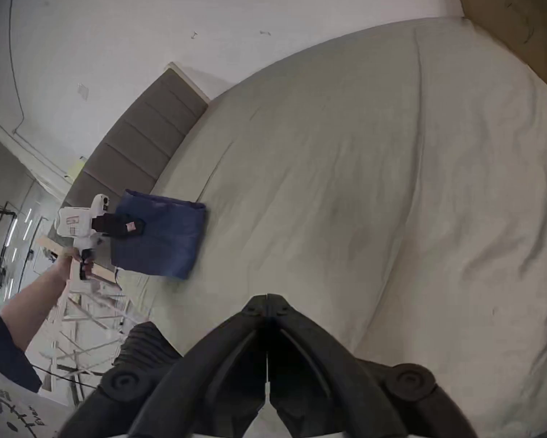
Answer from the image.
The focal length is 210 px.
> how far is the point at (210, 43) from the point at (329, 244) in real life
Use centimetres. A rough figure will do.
118 cm
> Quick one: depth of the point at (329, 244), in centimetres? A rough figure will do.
26 cm
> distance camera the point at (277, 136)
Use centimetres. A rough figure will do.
46 cm
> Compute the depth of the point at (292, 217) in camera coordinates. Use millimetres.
317 mm
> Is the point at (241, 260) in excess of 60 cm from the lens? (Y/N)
N
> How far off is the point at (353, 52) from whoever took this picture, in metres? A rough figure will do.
0.49 m
